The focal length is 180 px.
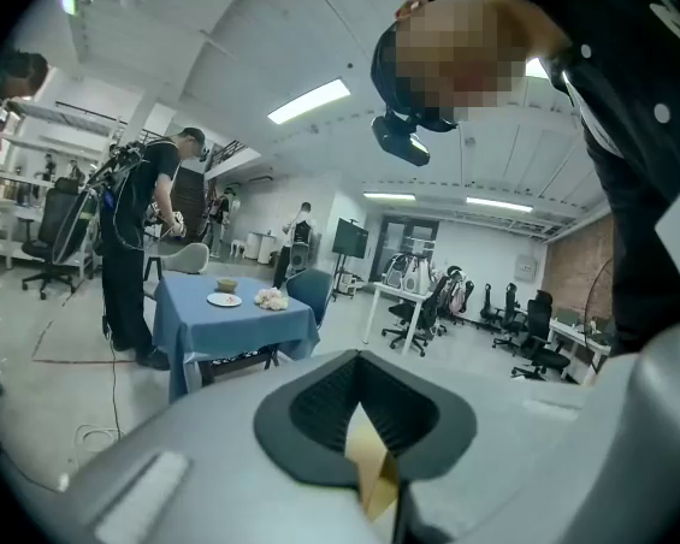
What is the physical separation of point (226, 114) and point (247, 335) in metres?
3.668

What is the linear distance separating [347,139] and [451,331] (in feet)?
13.154

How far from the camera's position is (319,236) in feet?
12.400

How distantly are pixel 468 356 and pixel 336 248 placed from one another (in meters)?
2.876

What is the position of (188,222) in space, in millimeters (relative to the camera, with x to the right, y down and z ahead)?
(-4487, -1396, 4447)

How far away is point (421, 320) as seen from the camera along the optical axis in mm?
1998

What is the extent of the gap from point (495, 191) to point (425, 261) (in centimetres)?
247.8

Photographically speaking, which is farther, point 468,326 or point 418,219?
point 418,219

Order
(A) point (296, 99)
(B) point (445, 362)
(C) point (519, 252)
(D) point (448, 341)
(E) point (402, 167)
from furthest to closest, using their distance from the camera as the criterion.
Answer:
(C) point (519, 252) → (E) point (402, 167) → (D) point (448, 341) → (B) point (445, 362) → (A) point (296, 99)

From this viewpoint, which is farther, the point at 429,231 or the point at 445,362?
the point at 429,231

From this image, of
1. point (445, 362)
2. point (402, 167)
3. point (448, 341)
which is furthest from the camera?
point (402, 167)

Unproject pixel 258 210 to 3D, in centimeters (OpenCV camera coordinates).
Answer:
(-246.6, -182.1, 505.3)

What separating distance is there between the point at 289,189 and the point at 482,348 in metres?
5.397

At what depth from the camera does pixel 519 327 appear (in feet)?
7.329

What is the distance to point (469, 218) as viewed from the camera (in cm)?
378.8

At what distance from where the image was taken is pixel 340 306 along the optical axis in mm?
3408

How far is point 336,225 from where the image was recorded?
12.852 feet

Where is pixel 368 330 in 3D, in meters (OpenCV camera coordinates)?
(0.332, 0.690, 2.068)

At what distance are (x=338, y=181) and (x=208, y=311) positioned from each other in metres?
3.698

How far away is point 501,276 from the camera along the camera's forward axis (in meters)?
3.556

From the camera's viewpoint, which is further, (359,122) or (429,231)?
(429,231)

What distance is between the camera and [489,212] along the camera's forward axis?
3117 millimetres

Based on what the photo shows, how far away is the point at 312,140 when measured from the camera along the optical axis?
2.481 metres
